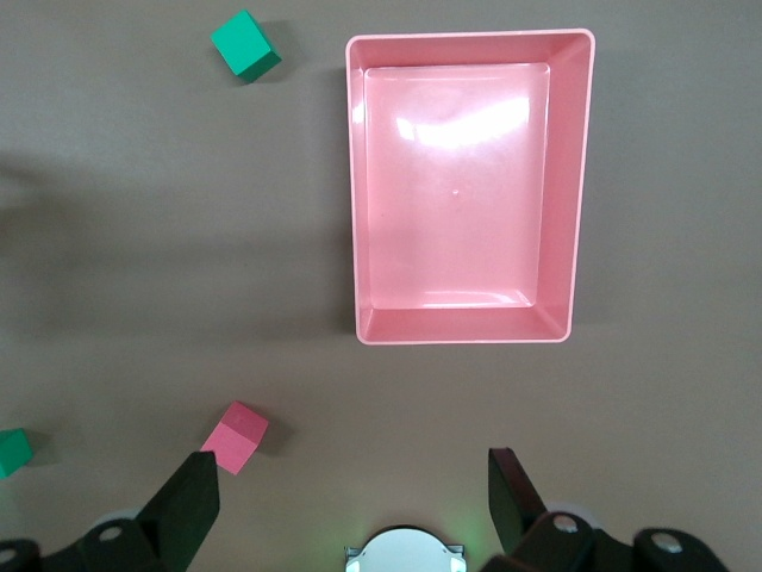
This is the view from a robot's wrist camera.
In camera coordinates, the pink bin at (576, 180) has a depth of 48.2 cm.
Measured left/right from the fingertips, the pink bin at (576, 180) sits 21.7 cm right.
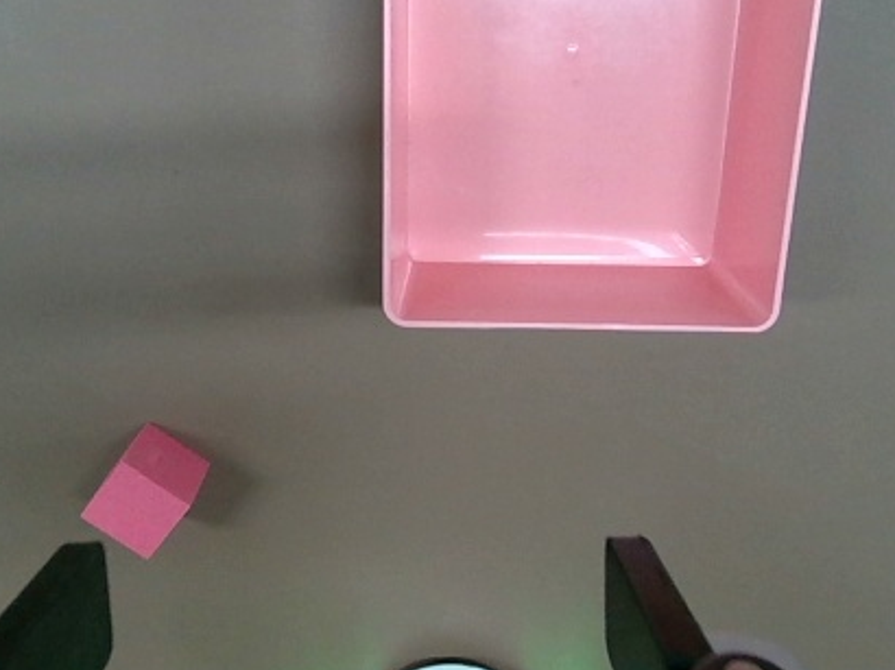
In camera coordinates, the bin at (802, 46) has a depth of 47.9 cm.
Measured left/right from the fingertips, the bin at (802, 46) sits 23.6 cm right.
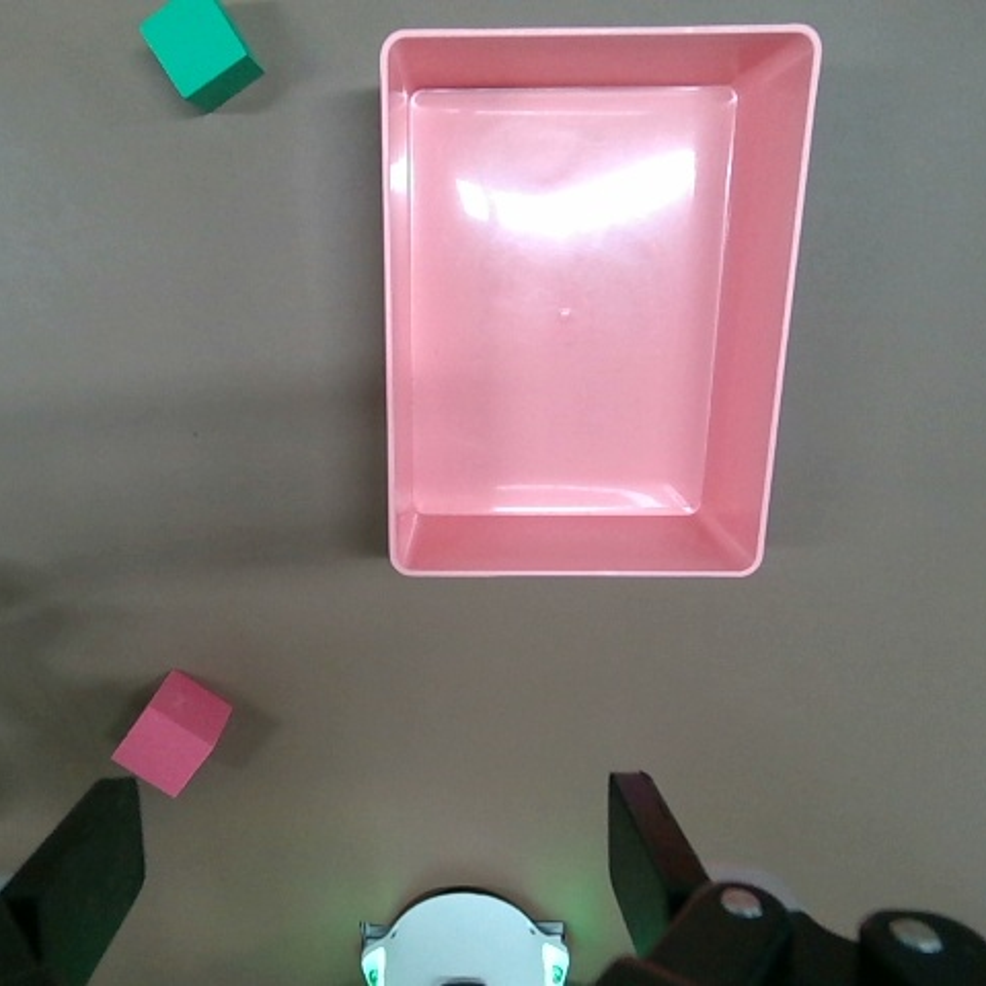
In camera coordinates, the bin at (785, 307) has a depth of 47.1 cm.
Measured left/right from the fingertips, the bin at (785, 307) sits 22.7 cm right.
